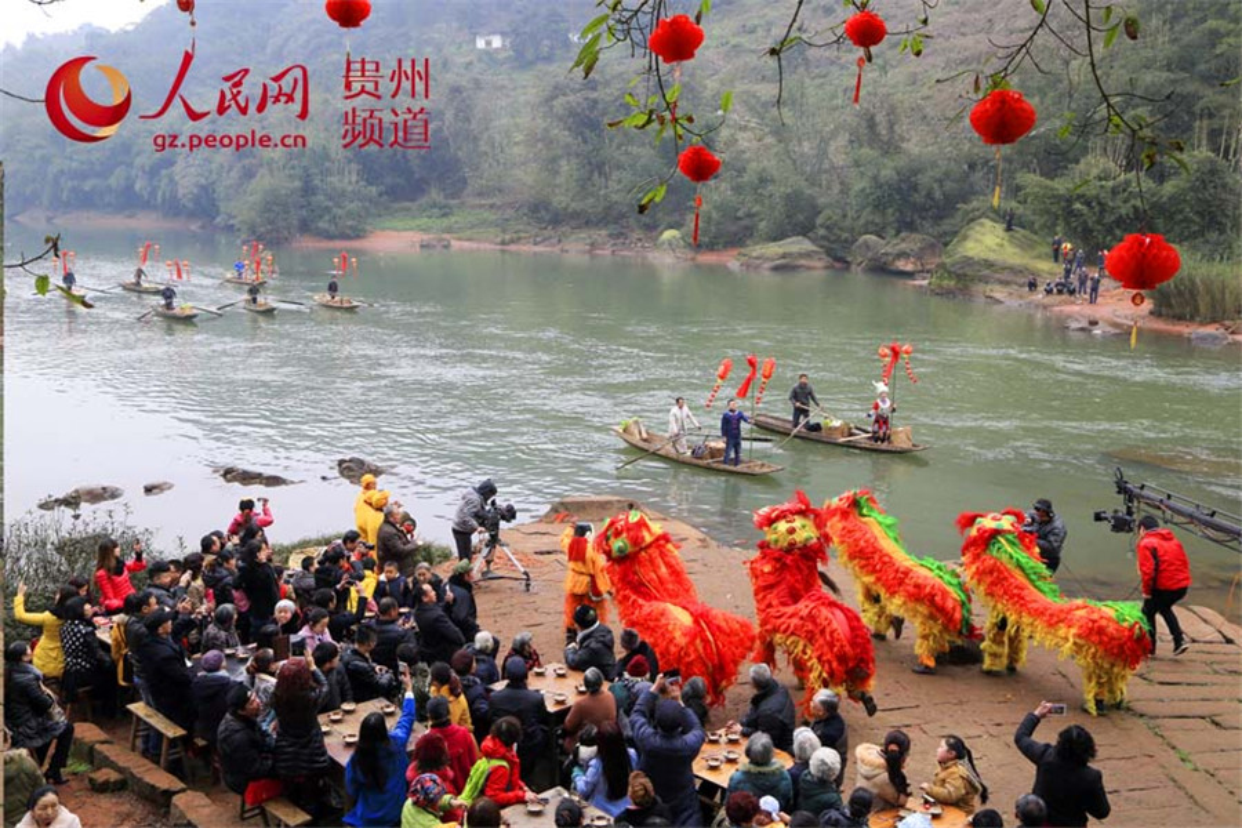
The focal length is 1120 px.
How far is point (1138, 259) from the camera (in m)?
4.21
